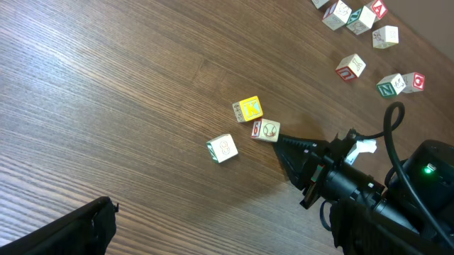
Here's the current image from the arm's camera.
What is the depth gap between the gripper fingertips and the yellow cube at pixel (248, 110), along the approach direction only in centimetres?
22.8 centimeters
What's the camera's distance to the pale cube at pixel (223, 149) in centimetres?
30.6 centimeters
left or right of the jaws: the baseball cube at pixel (265, 129)
right
With 39 centimeters more along my pointing direction, would I still be short of the baseball cube at pixel (265, 129)?
no
Is the gripper more to the left than the yellow cube at pixel (248, 110) is?
yes
How far to the side of the end effector does the pale cube at pixel (223, 149) lie in centimetres?
left by 0.5 centimeters
